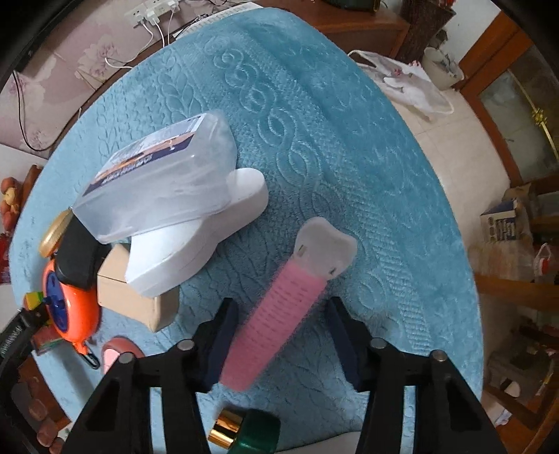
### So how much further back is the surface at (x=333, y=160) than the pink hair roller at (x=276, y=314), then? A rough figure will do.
Roughly 2 cm

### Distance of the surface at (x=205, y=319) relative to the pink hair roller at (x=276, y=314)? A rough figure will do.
Roughly 5 cm

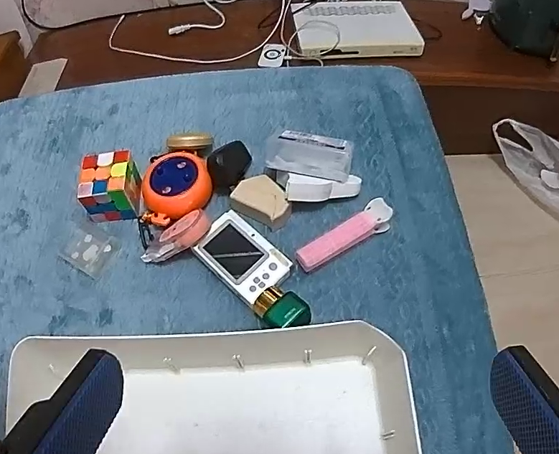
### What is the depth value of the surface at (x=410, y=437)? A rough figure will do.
Roughly 28 cm

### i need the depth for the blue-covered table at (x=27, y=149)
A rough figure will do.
Roughly 53 cm

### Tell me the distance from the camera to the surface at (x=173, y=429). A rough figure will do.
Roughly 35 cm

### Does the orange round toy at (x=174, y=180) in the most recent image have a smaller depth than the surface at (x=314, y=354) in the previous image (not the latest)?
No

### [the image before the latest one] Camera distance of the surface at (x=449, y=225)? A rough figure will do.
Roughly 11 cm

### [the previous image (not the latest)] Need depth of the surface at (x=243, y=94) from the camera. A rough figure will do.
Roughly 12 cm

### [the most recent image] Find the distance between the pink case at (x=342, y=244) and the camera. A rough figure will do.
Roughly 42 cm

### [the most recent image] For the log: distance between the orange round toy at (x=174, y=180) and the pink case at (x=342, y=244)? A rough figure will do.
Roughly 18 cm

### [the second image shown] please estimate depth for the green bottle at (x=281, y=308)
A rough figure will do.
Roughly 37 cm

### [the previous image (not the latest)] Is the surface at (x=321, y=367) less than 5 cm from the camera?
No

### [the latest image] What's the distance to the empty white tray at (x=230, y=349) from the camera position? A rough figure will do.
Roughly 34 cm

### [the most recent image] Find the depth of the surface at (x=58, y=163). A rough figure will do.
Roughly 51 cm

